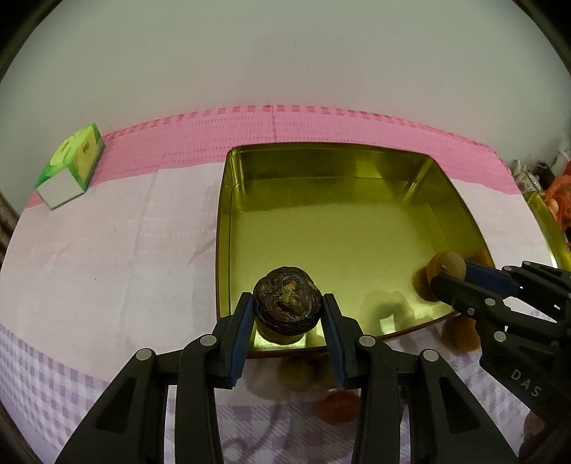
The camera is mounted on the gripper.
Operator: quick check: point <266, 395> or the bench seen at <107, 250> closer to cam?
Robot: Point <266, 395> is in front.
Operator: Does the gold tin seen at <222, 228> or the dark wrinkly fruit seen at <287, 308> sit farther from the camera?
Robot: The gold tin is deeper.
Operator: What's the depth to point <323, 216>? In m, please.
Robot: Maybe 0.21 m.
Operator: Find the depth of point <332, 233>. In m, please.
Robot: That's 0.20 m.
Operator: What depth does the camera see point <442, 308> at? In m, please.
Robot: It's 0.16 m away.
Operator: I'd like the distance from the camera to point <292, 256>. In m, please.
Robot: It's 0.19 m away.
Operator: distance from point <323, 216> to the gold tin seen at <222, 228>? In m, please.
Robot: About 0.10 m apart.
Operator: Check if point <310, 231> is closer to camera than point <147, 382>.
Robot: Nope.
